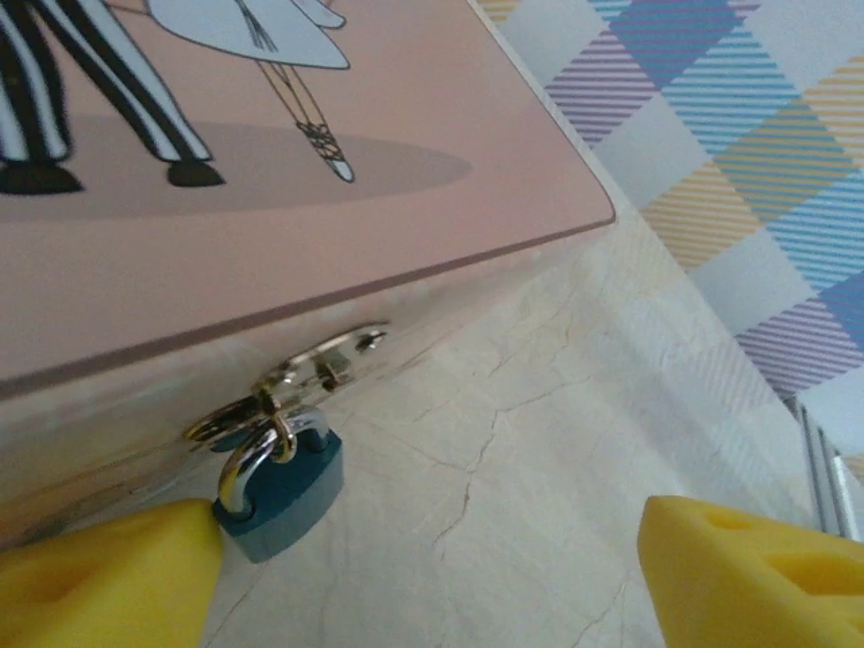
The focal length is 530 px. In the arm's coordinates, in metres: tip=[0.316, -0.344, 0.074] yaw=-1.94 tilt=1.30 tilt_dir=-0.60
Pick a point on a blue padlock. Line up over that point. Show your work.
Blue padlock: at (286, 488)
Going straight down, the gripper lands at: (281, 599)
Offset right in the image ≈ -0.023 m
Offset up in the image ≈ 0.004 m
Image right, in the arm's axes = (cos(yaw), sin(yaw)) = (cos(-1.94), sin(-1.94)) = (-0.361, -0.933)
Image up, in the arm's axes = (-sin(yaw), cos(yaw)) = (0.933, -0.361)
Move = offset right × image right + offset up × image up = -0.023 × (-0.361, -0.933) + 0.004 × (0.933, -0.361) = (0.012, 0.020) m
Target = tip + move = (0.316, -0.344) + (0.012, 0.020) = (0.328, -0.324) m
Distance to move = √(0.012² + 0.020²) = 0.023 m
Lined up to begin with (within 0.02 m)? 0.023 ≥ 0.02, so no
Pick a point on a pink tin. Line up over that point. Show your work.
Pink tin: at (272, 203)
Going straight down, the gripper lands at: (281, 599)
Offset right in the image ≈ -0.048 m
Offset up in the image ≈ 0.020 m
Image right, in the arm's axes = (cos(yaw), sin(yaw)) = (cos(-1.94), sin(-1.94)) = (-0.361, -0.933)
Image up, in the arm's axes = (-sin(yaw), cos(yaw)) = (0.933, -0.361)
Move = offset right × image right + offset up × image up = -0.048 × (-0.361, -0.933) + 0.020 × (0.933, -0.361) = (0.036, 0.038) m
Target = tip + move = (0.316, -0.344) + (0.036, 0.038) = (0.352, -0.306) m
Distance to move = √(0.036² + 0.038²) = 0.052 m
Lined up to begin with (within 0.02 m)? 0.052 ≥ 0.02, so no
